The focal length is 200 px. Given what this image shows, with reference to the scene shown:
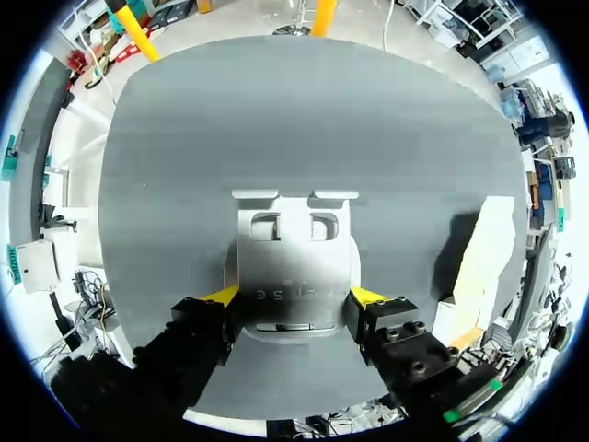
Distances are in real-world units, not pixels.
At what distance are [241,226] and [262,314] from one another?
0.049 meters

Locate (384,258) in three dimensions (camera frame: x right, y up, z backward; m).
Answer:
(0.116, -0.055, -0.233)

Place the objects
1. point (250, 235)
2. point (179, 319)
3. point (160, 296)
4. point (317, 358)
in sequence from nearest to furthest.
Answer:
point (179, 319)
point (250, 235)
point (160, 296)
point (317, 358)

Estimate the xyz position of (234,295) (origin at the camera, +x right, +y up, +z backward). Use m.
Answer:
(-0.031, -0.040, -0.089)

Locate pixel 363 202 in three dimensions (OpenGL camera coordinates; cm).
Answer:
(8.4, 1.7, -23.0)

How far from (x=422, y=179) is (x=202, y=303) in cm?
30.1

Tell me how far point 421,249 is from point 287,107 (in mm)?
272

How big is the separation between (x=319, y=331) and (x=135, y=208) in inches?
10.32

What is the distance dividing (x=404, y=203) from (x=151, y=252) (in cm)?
34.6

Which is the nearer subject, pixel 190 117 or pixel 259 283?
pixel 259 283

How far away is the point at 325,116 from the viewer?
22.5cm

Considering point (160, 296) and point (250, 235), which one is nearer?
point (250, 235)

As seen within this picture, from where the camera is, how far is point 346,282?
0.096m

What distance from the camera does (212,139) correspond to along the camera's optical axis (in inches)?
8.27

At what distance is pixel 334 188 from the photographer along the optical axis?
0.226 meters

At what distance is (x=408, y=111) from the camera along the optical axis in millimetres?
241

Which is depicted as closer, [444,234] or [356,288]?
[356,288]

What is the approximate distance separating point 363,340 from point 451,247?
0.292 meters

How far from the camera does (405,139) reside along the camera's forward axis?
0.239m

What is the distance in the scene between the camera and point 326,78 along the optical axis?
0.742 feet

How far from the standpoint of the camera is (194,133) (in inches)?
8.15

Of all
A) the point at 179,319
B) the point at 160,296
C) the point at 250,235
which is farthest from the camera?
the point at 160,296

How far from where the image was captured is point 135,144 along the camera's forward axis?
0.195m
